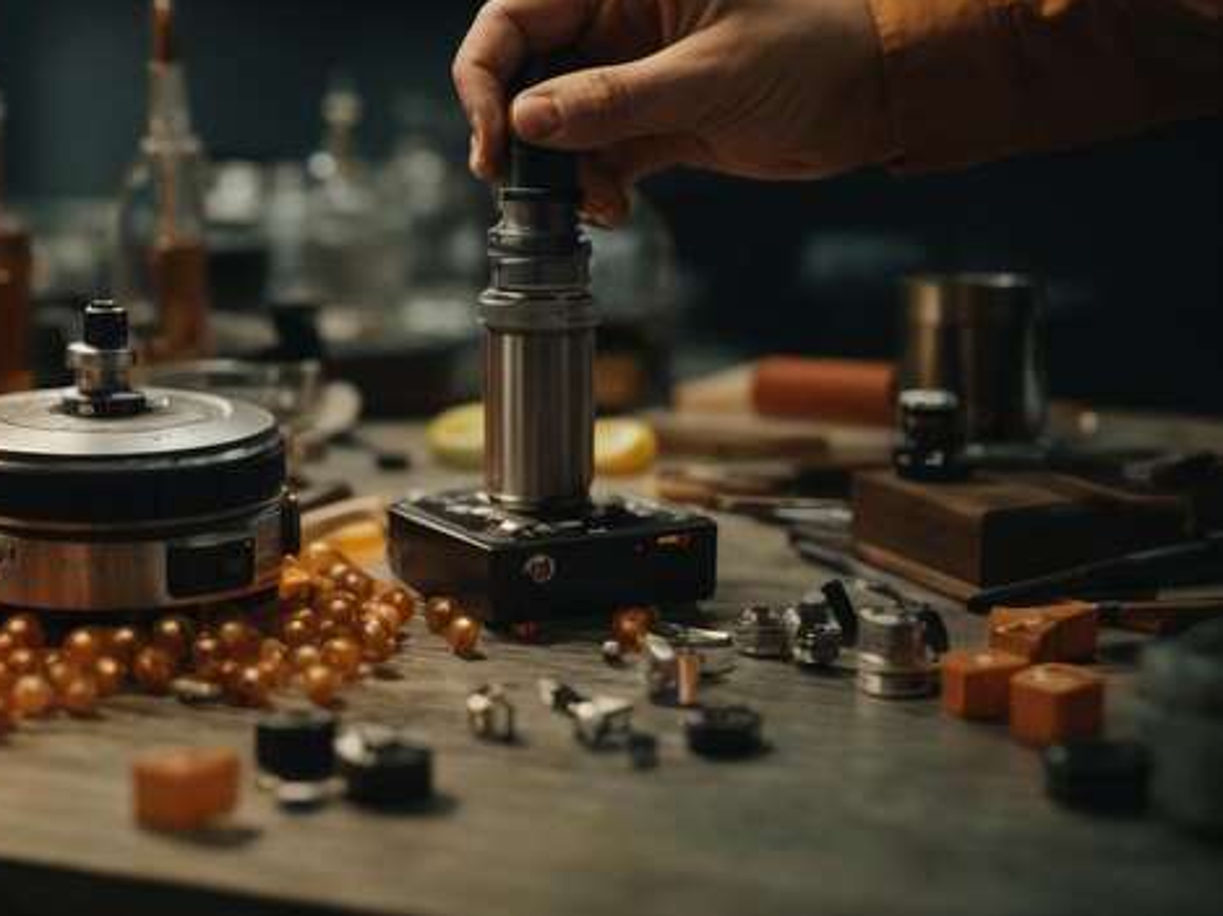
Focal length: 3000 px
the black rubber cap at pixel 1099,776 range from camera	0.890 m
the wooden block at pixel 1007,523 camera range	1.105 m
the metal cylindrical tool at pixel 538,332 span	0.164 m
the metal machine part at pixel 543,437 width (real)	0.116 m
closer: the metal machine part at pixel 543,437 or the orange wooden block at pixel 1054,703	The orange wooden block
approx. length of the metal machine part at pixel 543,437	0.200 m
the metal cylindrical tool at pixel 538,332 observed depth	1.087 m
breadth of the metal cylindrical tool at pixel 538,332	0.038 m
